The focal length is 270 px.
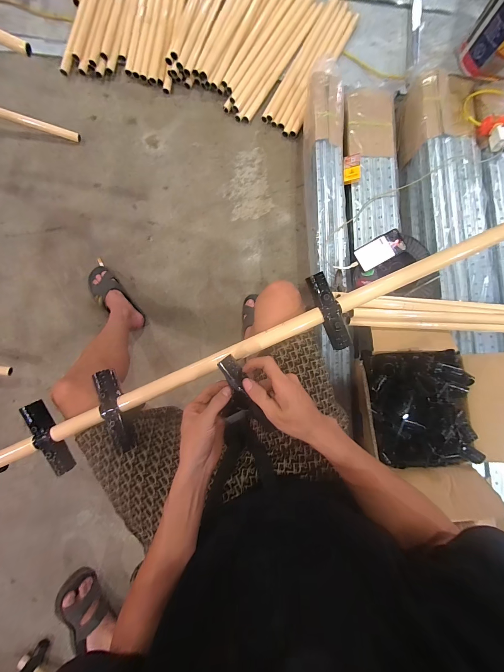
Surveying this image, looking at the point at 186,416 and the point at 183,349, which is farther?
the point at 183,349

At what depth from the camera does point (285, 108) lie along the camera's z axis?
0.999 meters

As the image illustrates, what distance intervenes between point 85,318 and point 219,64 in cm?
102.5

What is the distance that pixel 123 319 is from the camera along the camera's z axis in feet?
2.591

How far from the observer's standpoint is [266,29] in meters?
1.002

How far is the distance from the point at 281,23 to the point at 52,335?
1420 mm

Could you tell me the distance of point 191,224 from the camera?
977 millimetres

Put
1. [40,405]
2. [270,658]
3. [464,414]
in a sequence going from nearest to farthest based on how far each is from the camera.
1. [270,658]
2. [40,405]
3. [464,414]

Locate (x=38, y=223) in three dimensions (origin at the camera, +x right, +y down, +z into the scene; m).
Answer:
(-0.751, -0.396, 0.937)

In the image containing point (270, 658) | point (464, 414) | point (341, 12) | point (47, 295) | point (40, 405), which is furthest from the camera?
point (341, 12)

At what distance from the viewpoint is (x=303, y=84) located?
1002mm

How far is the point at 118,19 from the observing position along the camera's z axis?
975mm

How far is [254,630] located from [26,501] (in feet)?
2.939

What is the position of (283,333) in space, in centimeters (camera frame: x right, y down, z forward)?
(5.1, -0.5, 44.1)

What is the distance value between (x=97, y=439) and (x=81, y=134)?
109.2cm

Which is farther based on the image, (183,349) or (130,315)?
(183,349)

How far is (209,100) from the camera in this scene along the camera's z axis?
0.992 metres

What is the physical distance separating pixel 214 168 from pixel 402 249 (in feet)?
2.347

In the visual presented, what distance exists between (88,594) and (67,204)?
123.1cm

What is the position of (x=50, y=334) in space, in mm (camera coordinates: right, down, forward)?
(-672, -5, 890)

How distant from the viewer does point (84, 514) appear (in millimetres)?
850

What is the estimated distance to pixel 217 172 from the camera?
988mm

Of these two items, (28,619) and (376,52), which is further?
(376,52)
